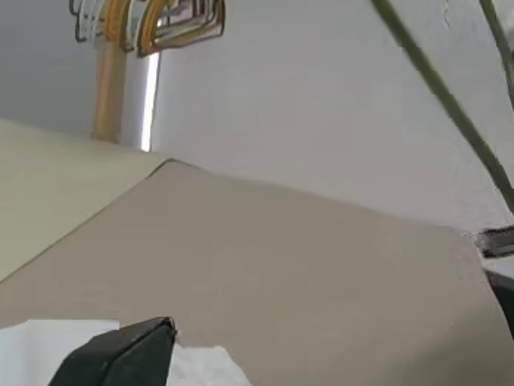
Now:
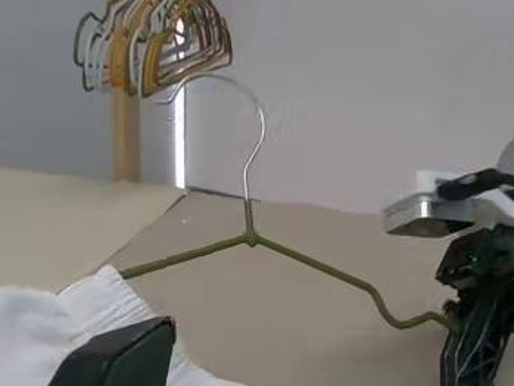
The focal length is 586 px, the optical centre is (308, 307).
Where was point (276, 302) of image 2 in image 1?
[255, 273]
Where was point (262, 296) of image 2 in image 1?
[242, 266]
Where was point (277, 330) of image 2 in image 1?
[256, 299]
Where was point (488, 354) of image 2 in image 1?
moved
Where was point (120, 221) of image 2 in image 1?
[100, 179]
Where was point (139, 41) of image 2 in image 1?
out of view
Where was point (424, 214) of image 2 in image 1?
moved
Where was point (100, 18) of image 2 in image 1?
out of view
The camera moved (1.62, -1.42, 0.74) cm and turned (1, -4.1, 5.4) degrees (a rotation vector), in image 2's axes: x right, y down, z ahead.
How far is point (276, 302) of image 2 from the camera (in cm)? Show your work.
Match in image 1: (255, 273)
Lens distortion: small
With the camera's turn undone = (255, 273) rotated by (-1, 4.1, -5.4) degrees = (295, 287)
Disparity in x = 295 - 276 = 19 px
Pixels from centre = 295 - 308 = -13 px
Depth = (focal length · move right - pixels from centre · move ahead) / disparity = (586 · 1.62 - (-13) · 0.74) / 19 = (949.32 - (-9.62)) / 19 = 958.94 / 19 = 50.5 cm
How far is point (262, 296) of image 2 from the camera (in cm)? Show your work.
Match in image 1: (242, 266)
Lens distortion: small
With the camera's turn undone = (242, 266) rotated by (-1, 4.1, -5.4) degrees = (281, 281)
Disparity in x = 281 - 262 = 19 px
Pixels from centre = 281 - 308 = -27 px
Depth = (focal length · move right - pixels from centre · move ahead) / disparity = (586 · 1.62 - (-27) · 0.74) / 19 = (949.32 - (-19.98)) / 19 = 969.3 / 19 = 51.0 cm
